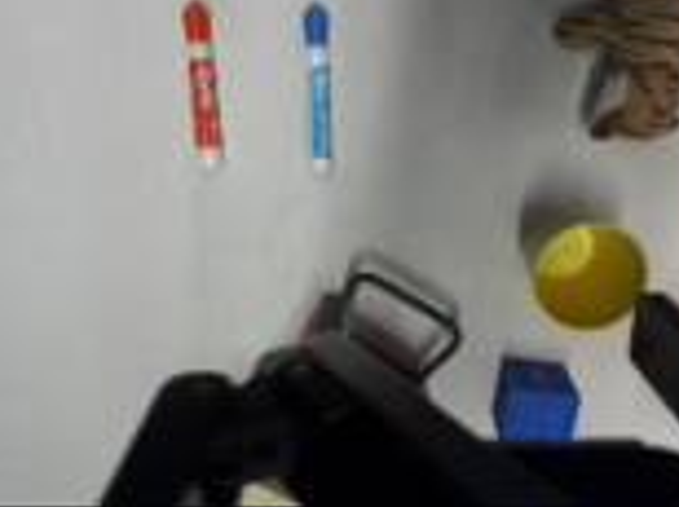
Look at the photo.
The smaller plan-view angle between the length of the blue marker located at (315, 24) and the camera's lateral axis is 88°.
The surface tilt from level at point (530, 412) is 3°.
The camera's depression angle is 72°.
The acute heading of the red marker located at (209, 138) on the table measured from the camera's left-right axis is 88°.
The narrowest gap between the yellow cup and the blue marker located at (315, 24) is 0.161m.
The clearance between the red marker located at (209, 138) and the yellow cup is 0.245m.
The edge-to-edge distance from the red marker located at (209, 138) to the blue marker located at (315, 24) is 0.071m.
